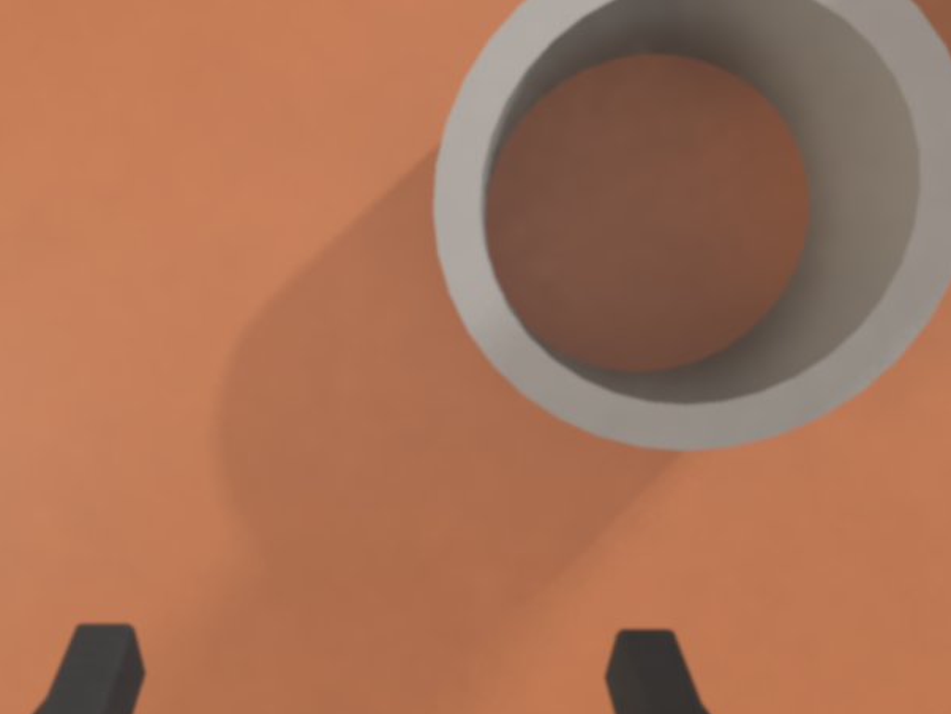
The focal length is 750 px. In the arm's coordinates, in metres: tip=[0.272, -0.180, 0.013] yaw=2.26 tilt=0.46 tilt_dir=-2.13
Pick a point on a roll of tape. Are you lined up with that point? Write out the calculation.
Roll of tape: pixel (863, 193)
Going straight down, the gripper lands at: (432, 478)
Error right in the picture ~ 0.088 m
Error up in the picture ~ 0.072 m
Picture right, in the arm's axes = (cos(yaw), sin(yaw)) = (cos(2.26), sin(2.26)) = (-0.636, 0.772)
Picture up, in the arm's axes = (-sin(yaw), cos(yaw)) = (-0.772, -0.636)
Move = error right * picture right + error up * picture up = 0.088 * (-0.636, 0.772) + 0.072 * (-0.772, -0.636) = (-0.112, 0.022) m
Goal = tip + move = (0.272, -0.180) + (-0.112, 0.022) = (0.160, -0.158) m
Length of the move = sqrt((-0.112)**2 + 0.022**2) = 0.114 m
Lined up (within 0.02 m)? 0.114 >= 0.02, so no
